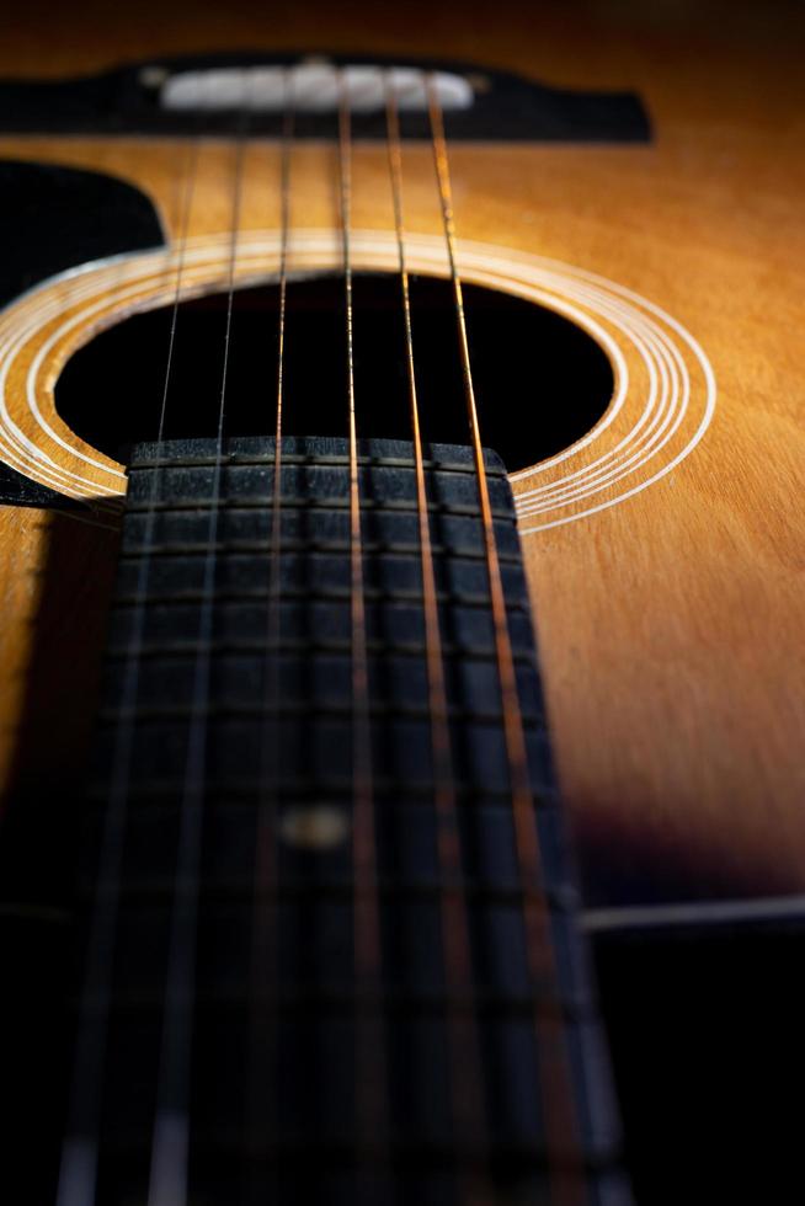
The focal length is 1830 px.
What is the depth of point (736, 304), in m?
0.324
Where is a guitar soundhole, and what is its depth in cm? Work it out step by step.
Position in the image: (504, 348)
Endpoints: (60, 378), (607, 368)
Apparent size = √((607 − 60)² + (378 − 368)²) = 547 px
Physical size ≈ 9.8 cm
Distance = focal length × physical size ÷ apparent size = 1830 × 9.8 ÷ 547 = 32.8 cm
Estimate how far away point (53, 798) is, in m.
0.226
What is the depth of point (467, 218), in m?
0.350
